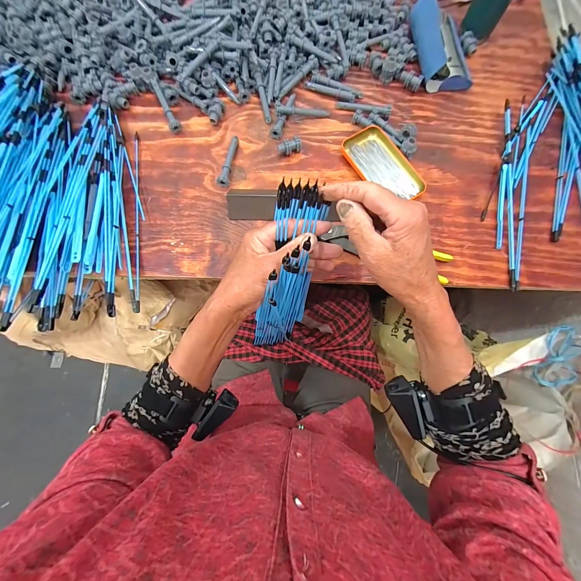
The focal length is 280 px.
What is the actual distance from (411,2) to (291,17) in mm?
247

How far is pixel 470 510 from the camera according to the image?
9.41 inches

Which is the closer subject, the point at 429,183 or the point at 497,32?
the point at 429,183

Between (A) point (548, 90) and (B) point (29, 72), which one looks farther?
(A) point (548, 90)

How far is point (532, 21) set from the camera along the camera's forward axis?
567 millimetres

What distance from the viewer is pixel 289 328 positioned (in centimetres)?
50.3

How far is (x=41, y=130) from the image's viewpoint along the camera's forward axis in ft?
1.412

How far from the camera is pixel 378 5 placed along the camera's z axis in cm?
52.8

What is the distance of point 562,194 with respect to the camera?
1.509 ft

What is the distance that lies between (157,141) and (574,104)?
2.397 feet

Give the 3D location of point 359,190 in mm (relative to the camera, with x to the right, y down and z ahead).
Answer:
(62, -89, 245)

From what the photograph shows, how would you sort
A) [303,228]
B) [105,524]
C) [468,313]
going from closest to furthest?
[105,524] < [303,228] < [468,313]

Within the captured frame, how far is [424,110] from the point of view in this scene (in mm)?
498

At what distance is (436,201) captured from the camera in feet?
1.467

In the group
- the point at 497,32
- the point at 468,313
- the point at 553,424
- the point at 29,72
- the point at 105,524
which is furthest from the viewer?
the point at 468,313

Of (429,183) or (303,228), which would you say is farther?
(429,183)

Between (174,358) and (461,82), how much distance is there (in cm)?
66.0

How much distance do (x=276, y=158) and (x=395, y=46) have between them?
32.5 cm

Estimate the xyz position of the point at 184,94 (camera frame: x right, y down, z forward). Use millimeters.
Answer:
(-188, -347, 486)

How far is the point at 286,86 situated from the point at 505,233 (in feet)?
1.461

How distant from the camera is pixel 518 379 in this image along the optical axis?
720mm

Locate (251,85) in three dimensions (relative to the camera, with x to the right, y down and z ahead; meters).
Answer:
(-0.070, -0.365, 0.489)
